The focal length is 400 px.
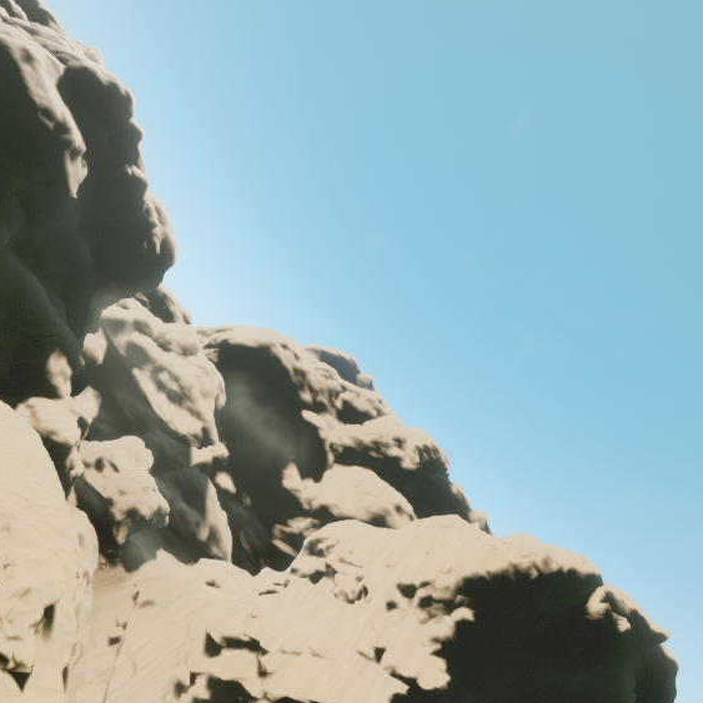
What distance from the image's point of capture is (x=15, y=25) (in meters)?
41.6

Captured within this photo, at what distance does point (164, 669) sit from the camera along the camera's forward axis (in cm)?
3697

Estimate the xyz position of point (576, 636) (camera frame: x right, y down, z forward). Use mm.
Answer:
(21704, 27477, 40177)

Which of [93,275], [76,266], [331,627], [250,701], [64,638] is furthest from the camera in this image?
[93,275]

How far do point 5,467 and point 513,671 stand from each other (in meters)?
48.2

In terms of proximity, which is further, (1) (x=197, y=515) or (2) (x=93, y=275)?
(1) (x=197, y=515)

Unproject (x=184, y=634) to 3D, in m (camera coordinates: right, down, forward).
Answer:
(-17.19, 28.85, 41.57)

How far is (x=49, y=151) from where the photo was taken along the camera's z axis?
3680cm

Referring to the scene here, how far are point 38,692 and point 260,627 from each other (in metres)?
24.7

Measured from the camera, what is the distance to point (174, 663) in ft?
125

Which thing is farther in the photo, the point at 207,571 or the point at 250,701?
the point at 207,571

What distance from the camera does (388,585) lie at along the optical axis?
4918 cm

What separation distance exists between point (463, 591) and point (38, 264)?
60018 mm

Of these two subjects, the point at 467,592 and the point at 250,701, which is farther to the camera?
the point at 467,592

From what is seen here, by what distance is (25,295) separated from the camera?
131ft

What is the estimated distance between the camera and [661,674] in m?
48.5

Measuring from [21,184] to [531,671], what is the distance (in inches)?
2730

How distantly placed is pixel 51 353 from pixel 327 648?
40733mm

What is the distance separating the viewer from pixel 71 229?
47444 millimetres

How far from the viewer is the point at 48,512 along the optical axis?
83.8 feet

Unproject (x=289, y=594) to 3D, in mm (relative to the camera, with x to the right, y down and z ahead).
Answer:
(-9008, 34463, 57943)

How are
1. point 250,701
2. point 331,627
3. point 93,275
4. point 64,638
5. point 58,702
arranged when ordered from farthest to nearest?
1. point 93,275
2. point 331,627
3. point 250,701
4. point 64,638
5. point 58,702

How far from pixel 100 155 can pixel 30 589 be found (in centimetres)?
4933
